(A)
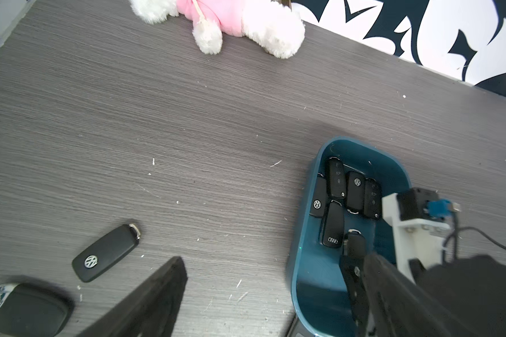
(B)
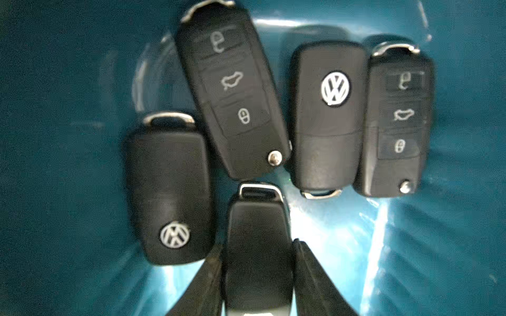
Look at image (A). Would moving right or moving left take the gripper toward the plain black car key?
Left.
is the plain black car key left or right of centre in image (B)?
Right.
